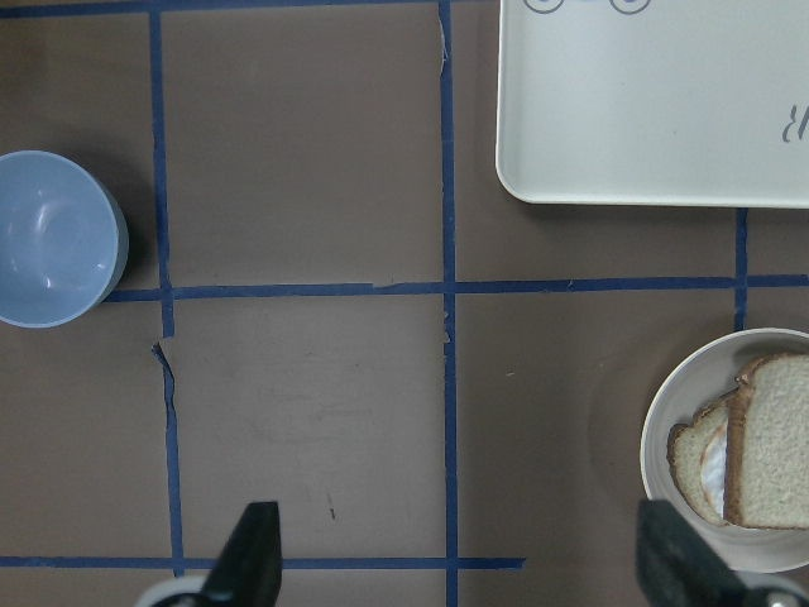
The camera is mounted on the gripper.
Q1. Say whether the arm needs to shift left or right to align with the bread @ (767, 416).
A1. Right.

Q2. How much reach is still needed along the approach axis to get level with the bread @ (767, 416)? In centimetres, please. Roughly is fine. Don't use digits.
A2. Twenty-eight centimetres.

